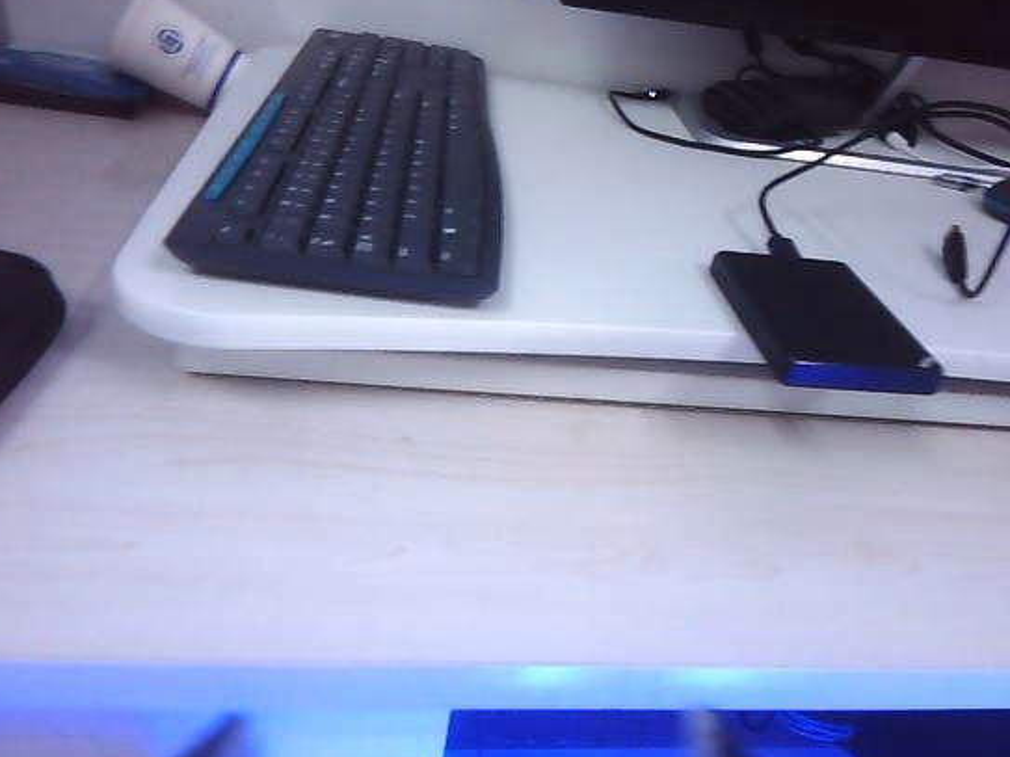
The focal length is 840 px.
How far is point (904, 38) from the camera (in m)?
0.715
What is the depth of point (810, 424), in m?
0.472
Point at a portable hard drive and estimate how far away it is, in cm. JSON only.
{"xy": [824, 318], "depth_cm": 43.1}
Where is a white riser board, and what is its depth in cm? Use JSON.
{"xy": [592, 246], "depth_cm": 49.6}
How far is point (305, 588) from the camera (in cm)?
31.9
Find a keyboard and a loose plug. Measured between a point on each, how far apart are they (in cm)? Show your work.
Keyboard: at (352, 170), depth ≈ 48.6 cm
Loose plug: at (955, 253), depth ≈ 56.1 cm
Offset across the image ≈ 38.2 cm
Depth offset = 56.1 - 48.6 = 7.5 cm
Straight-line distance = sqrt(offset across the image^2 + depth offset^2) = sqrt(38.2^2 + 7.5^2) = 38.9 cm
